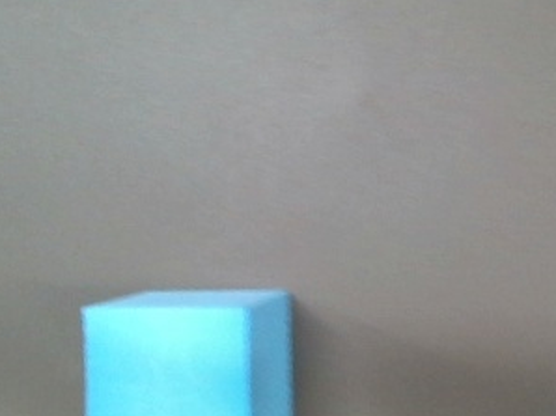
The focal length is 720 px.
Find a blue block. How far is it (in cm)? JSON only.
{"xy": [187, 366], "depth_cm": 24.4}
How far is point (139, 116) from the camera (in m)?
0.307
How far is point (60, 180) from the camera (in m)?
0.310
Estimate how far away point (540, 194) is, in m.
0.295
